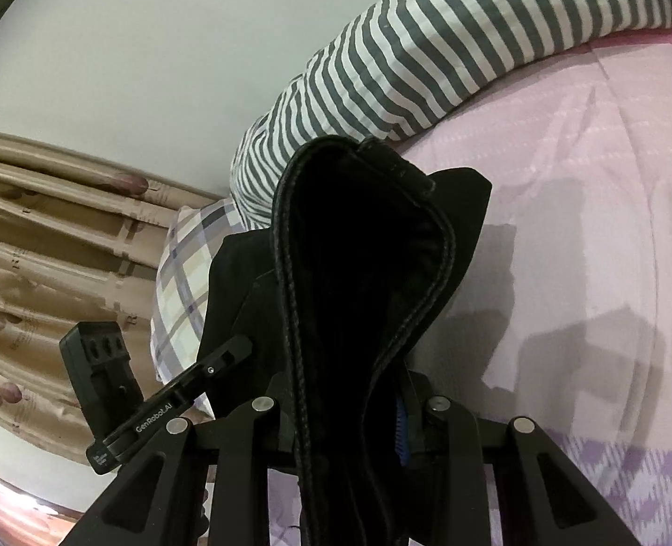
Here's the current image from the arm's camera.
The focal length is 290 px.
Of point x=580, y=397 and point x=500, y=401, the more remote from the camera is point x=500, y=401.
Of point x=274, y=146 and point x=237, y=463, the shallower in depth is point x=237, y=463.
The actual distance between point x=580, y=397 and point x=426, y=298 is close to 10 cm.
The depth of point x=426, y=298 is 9 cm.
The z-distance from the camera to point x=184, y=248 is 66 cm.
Point x=491, y=443 is at a depth of 7 cm.
A straight line from point x=500, y=401 to point x=274, y=146 would be 32 cm long.
